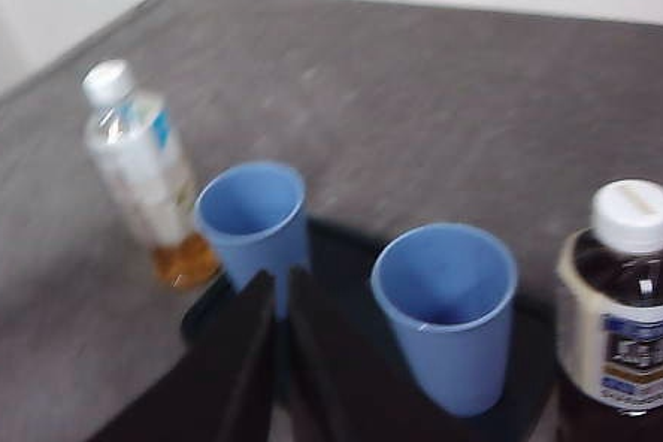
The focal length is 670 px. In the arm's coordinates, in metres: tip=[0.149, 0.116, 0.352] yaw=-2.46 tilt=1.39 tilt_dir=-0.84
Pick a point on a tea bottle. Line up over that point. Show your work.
Tea bottle: at (630, 324)
Where the gripper would land: below the image
Error right in the image ≈ 0.115 m
Error up in the image ≈ 0.118 m
Image right, in the arm's axes = (cos(yaw), sin(yaw)) = (cos(-2.46), sin(-2.46)) = (-0.777, -0.630)
Image up, in the arm's axes = (-sin(yaw), cos(yaw)) = (0.630, -0.777)
Move = error right × image right + error up × image up = 0.115 × (-0.777, -0.630) + 0.118 × (0.630, -0.777) = (-0.015, -0.164) m
Target = tip + move = (0.149, 0.116) + (-0.015, -0.164) = (0.134, -0.048) m
Distance to move = √((-0.015)² + (-0.164)²) = 0.165 m
Lined up to begin with (within 0.02 m)? 0.165 ≥ 0.02, so no
